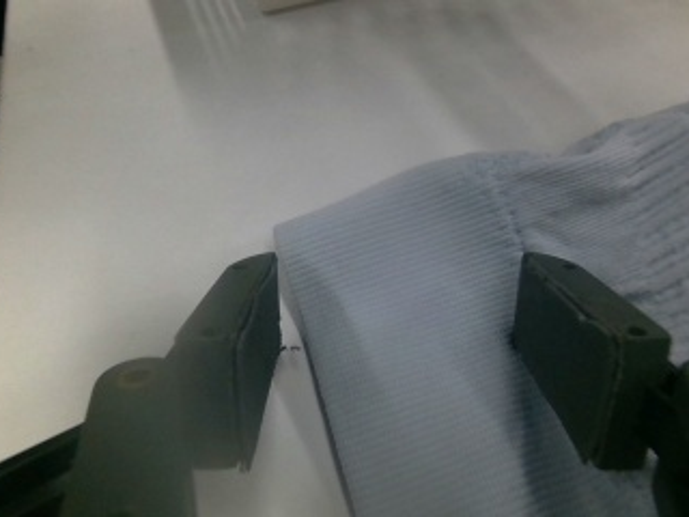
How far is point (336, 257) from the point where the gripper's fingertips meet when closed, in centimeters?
1.8

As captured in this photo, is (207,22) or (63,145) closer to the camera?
(63,145)

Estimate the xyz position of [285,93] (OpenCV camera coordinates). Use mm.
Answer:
(-20, -56, 161)

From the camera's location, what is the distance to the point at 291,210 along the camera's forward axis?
5.27 inches

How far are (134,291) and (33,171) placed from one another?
0.206ft

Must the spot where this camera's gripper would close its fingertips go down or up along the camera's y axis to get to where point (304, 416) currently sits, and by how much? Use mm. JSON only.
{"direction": "down", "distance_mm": 28}

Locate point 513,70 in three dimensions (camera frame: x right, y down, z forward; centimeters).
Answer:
(5.9, -6.5, 16.0)

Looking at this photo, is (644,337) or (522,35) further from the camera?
(522,35)

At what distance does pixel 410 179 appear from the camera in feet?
0.43

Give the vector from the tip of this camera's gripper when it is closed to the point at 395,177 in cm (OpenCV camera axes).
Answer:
(0.3, -2.9, 2.0)

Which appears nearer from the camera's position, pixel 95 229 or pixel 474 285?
pixel 474 285

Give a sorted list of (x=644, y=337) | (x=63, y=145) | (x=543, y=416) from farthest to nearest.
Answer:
(x=63, y=145)
(x=543, y=416)
(x=644, y=337)

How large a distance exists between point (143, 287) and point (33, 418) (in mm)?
38

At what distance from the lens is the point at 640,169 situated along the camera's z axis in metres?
0.10

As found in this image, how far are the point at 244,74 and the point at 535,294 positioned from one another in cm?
13.1

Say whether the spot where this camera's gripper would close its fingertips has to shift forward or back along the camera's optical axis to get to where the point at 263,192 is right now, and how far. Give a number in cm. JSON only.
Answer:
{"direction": "forward", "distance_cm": 2.6}

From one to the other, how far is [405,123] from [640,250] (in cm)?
8.0

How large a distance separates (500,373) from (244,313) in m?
0.05

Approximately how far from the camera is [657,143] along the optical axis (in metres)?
0.11

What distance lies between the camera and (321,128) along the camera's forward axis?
151mm

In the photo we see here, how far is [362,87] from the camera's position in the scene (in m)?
0.16

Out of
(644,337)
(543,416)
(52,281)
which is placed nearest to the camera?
(644,337)

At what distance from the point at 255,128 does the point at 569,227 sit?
100mm

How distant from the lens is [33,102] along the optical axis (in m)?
0.17

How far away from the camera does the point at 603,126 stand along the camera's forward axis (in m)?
0.14

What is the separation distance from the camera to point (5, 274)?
13.0cm

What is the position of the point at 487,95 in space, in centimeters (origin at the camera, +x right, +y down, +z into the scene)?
(4.8, -5.4, 15.4)
